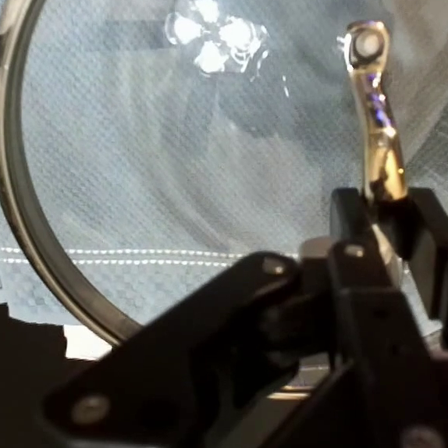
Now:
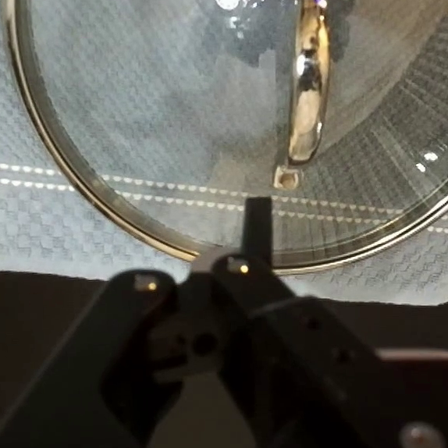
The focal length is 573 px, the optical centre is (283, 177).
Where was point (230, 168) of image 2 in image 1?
hidden
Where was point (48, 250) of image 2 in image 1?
hidden
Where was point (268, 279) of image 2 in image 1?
on the gripper
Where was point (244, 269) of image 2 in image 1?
on the gripper
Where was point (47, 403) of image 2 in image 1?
on the gripper
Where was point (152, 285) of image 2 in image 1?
on the gripper
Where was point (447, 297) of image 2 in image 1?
out of view
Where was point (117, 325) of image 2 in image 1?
on the gripper
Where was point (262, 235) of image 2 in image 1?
on the gripper
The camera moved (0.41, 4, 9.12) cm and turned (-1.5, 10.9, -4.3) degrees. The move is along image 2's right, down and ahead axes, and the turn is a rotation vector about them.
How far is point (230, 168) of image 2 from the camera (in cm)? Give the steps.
In image 1: hidden, so can't triangulate
Estimated depth: about 29.8 cm
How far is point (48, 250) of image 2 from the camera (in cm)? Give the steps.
In image 1: hidden, so can't triangulate
Estimated depth: about 30.7 cm
